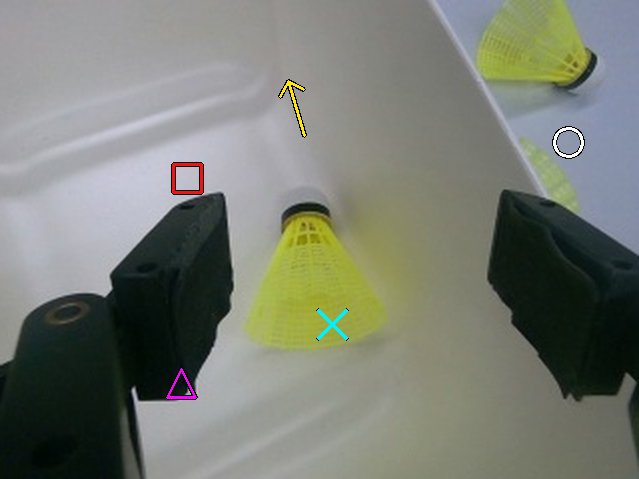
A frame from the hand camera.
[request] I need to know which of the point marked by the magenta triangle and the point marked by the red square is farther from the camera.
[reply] the point marked by the red square
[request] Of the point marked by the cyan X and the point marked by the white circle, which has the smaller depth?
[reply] the point marked by the cyan X
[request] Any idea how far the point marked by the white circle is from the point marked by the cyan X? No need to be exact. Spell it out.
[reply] twenty-one centimetres
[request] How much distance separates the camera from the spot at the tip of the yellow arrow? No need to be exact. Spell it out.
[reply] twenty-seven centimetres
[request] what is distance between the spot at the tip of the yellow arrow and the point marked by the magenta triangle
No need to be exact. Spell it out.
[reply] twenty-three centimetres
